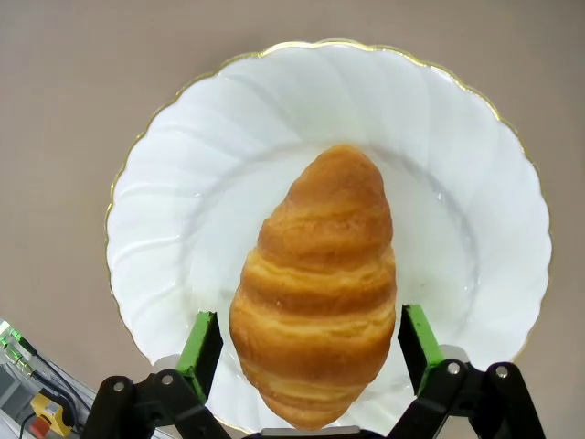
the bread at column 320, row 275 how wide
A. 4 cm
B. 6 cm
B
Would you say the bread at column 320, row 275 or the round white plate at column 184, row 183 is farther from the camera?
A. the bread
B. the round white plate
B
